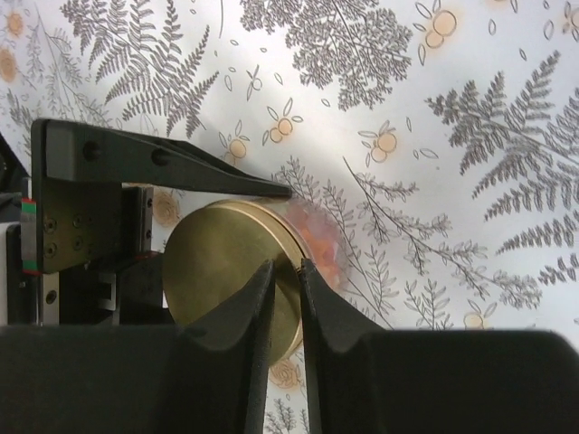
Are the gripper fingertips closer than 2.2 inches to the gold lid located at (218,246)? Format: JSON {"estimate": true}
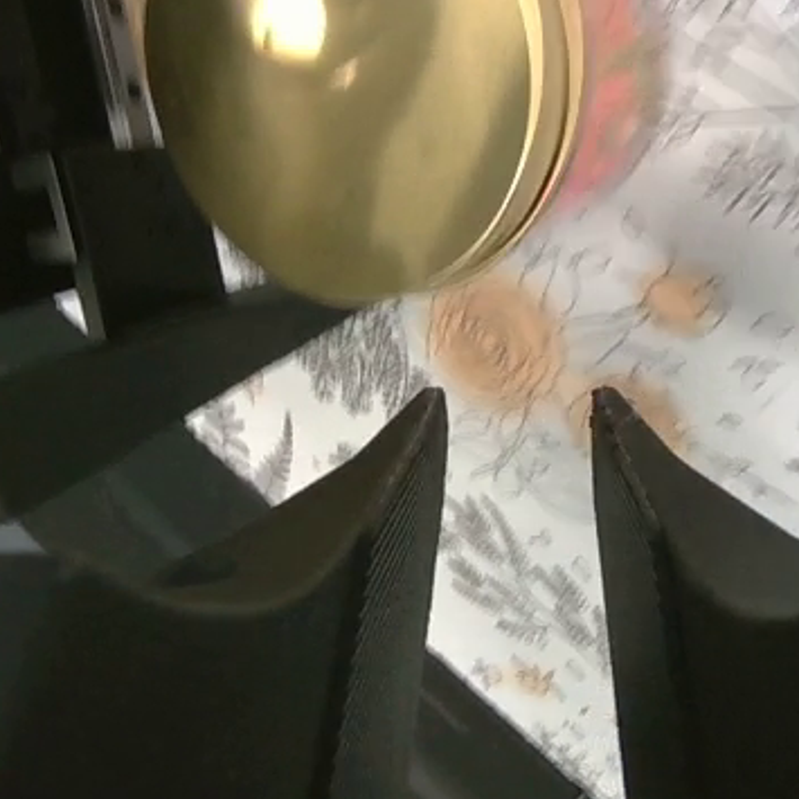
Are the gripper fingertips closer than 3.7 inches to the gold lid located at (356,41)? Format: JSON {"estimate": true}
